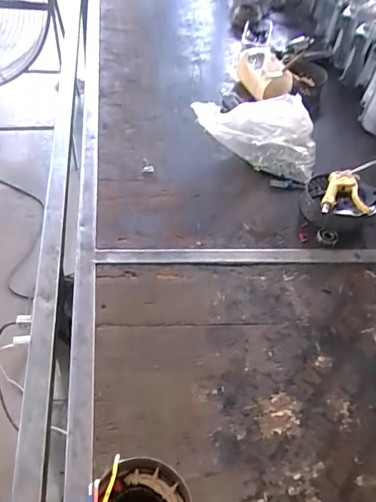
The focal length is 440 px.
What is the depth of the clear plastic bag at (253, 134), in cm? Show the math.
Edges: (196, 121), (313, 122)
Real size ≈ 25.9 cm
Size in the image = √((313 − 196)² + (122 − 121)²) = 117 px
Distance = focal length × real size ÷ size in the image = 440 × 25.9 ÷ 117 = 97.4 cm
